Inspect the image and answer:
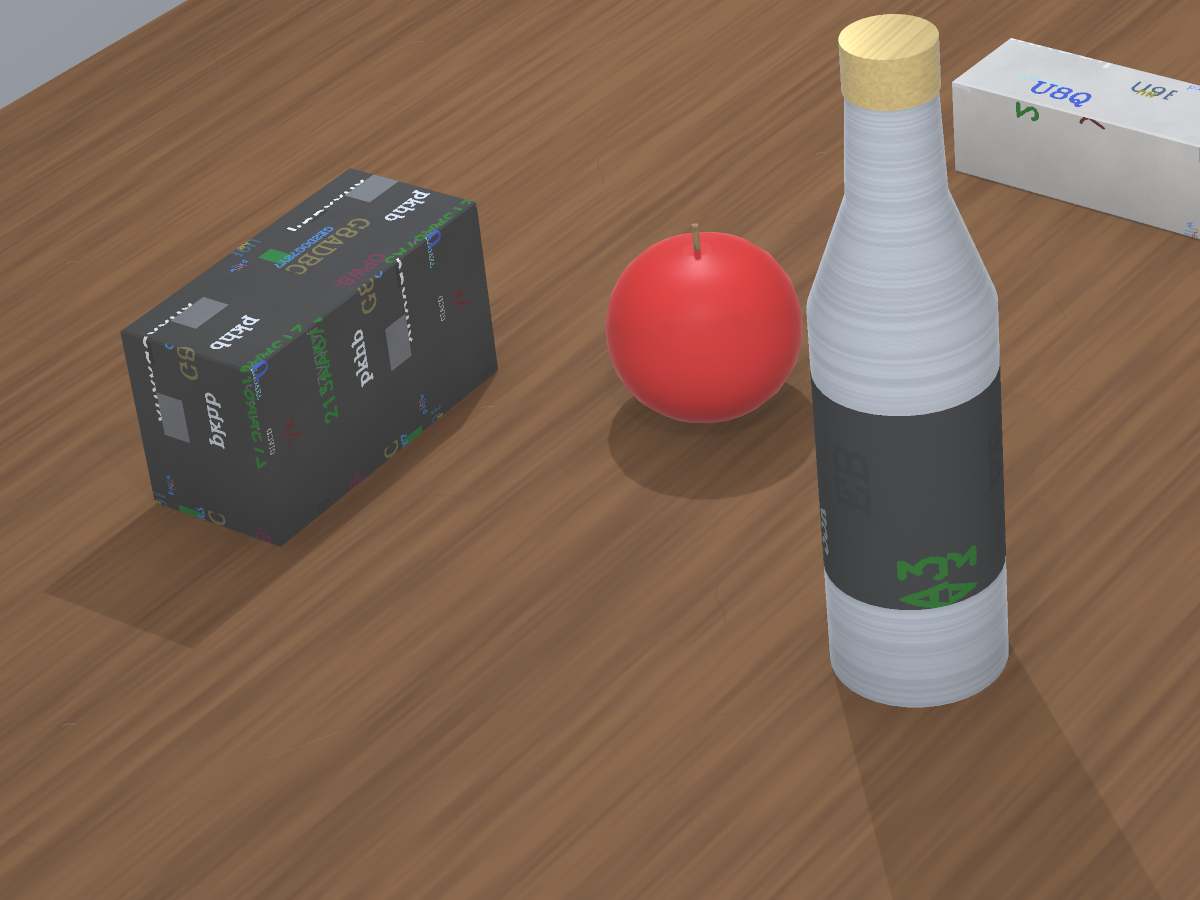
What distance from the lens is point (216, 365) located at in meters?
1.173

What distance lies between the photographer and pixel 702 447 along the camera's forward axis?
1.235 meters

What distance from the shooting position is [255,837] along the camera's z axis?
107.1cm

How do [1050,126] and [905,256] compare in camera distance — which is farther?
[1050,126]

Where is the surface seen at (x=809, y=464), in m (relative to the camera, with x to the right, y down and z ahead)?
(0.077, 0.005, 1.220)

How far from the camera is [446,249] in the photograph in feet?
4.078

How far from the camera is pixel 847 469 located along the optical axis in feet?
3.453

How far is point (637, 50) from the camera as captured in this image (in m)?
1.511

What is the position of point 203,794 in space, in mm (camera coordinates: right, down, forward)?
(-130, 113, 1092)

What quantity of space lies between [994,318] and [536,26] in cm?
55.1

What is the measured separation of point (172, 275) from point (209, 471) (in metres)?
0.193

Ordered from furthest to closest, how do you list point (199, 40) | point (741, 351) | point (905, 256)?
1. point (199, 40)
2. point (741, 351)
3. point (905, 256)

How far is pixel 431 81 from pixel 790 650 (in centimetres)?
46.6

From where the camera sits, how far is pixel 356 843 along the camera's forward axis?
1.064m

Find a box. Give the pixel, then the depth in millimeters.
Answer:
(311, 354), 1191 millimeters

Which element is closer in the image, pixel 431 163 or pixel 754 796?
pixel 754 796

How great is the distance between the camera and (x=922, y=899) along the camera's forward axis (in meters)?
1.017

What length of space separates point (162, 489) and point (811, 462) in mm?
240
